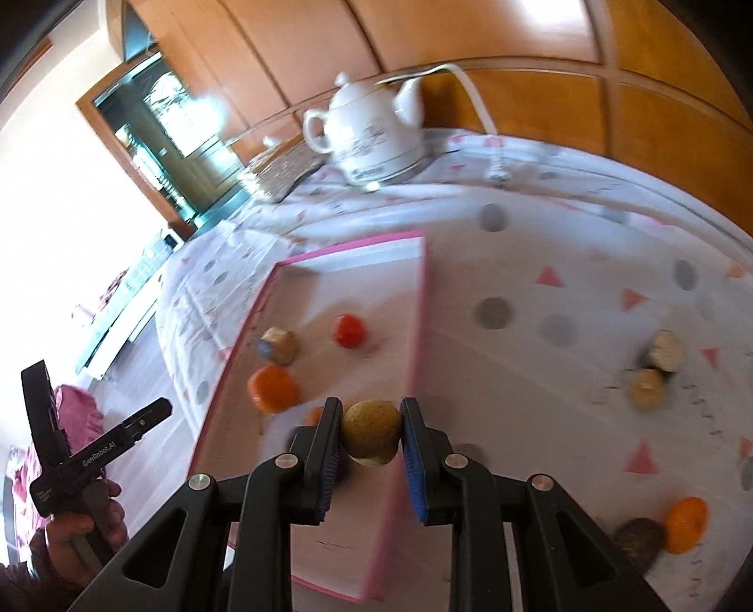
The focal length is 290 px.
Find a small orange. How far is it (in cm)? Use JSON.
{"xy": [273, 390], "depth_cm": 21.9}
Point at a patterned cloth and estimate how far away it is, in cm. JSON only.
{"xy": [555, 277], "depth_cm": 21.5}
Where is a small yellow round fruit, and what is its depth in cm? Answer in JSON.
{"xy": [372, 423], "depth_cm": 10.2}
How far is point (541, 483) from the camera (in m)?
0.060
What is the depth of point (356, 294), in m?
0.290
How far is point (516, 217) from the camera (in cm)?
25.3
